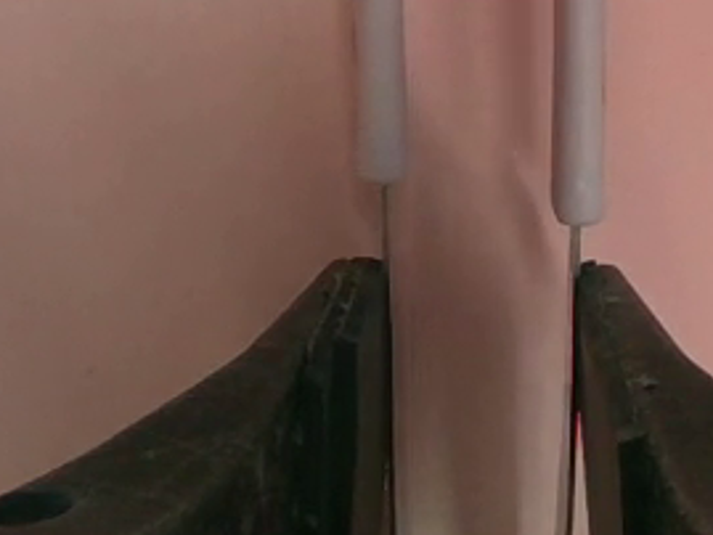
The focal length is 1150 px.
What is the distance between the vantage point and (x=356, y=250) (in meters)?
0.16

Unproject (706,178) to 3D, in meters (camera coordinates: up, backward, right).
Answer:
(0.013, -0.165, 0.052)

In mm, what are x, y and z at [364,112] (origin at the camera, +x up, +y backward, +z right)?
(20, -149, 1)

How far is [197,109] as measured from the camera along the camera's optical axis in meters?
0.15

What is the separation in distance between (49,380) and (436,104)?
0.204ft

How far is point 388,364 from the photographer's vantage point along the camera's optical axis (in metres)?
0.14

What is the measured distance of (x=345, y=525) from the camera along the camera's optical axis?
0.355 ft

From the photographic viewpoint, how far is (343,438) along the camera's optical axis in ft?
0.35

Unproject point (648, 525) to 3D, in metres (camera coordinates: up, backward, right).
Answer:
(-0.015, -0.066, 0.017)

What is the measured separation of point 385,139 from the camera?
14.8cm

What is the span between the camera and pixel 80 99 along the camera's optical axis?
153mm

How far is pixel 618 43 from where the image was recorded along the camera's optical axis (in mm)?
160

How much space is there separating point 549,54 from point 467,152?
18 millimetres

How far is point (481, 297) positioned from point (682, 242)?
31 mm

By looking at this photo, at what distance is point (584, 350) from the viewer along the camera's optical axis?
0.402 feet
